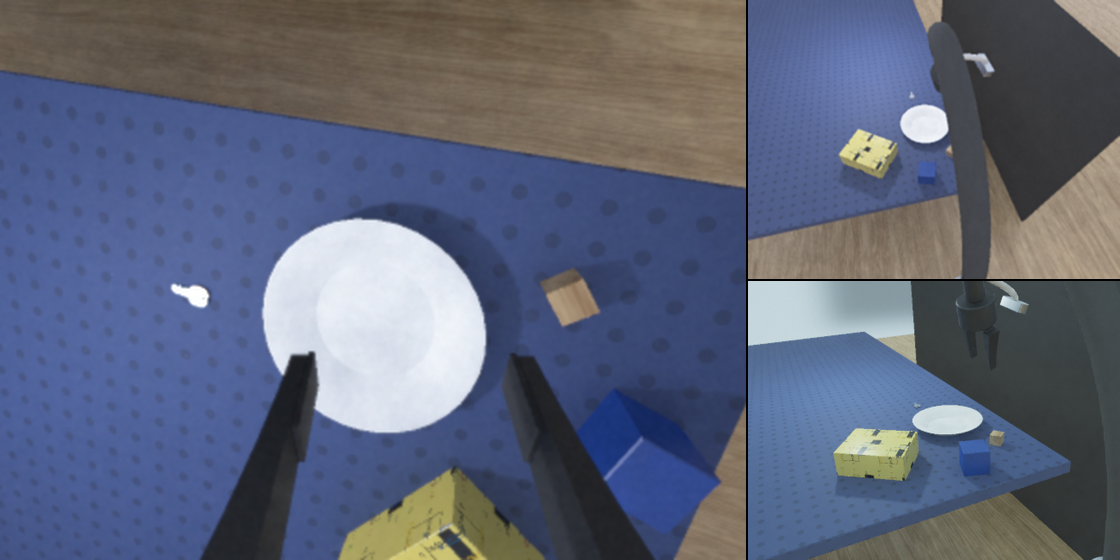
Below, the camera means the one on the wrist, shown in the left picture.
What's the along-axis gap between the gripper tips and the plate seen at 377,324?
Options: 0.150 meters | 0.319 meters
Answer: 0.150 meters
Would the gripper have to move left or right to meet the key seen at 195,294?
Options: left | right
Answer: left
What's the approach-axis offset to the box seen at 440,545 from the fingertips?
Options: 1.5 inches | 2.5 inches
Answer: 1.5 inches
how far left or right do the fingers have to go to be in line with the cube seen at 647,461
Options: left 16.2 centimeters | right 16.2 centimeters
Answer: right 16.2 centimeters
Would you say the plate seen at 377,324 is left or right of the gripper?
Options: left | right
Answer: left
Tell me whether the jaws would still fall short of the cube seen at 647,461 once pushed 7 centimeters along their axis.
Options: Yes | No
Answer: No
